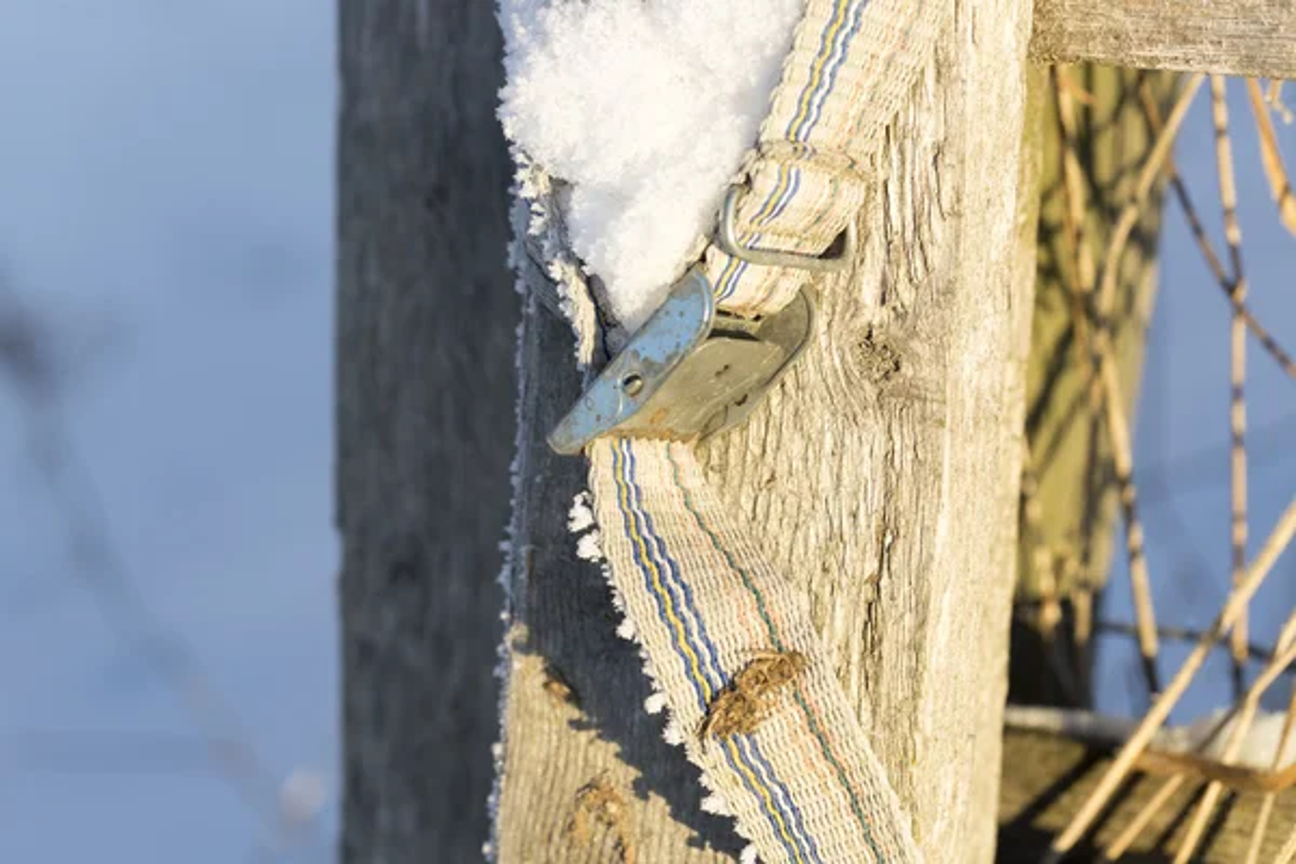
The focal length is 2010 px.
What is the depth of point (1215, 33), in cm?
39.3
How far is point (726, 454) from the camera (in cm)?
42.1
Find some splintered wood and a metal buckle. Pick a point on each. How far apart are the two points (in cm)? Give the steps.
Splintered wood: pixel (750, 694), depth ≈ 39.4 cm
Metal buckle: pixel (687, 370), depth ≈ 38.4 cm
Offset in the image plane ≈ 6.4 cm
Depth offset = 39.4 - 38.4 = 1.0 cm
Total distance = sqrt(offset in the image plane^2 + depth offset^2) = sqrt(6.4^2 + 1.0^2) = 6.5 cm
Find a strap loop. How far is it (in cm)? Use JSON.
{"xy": [772, 253], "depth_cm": 37.9}
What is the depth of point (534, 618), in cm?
45.2
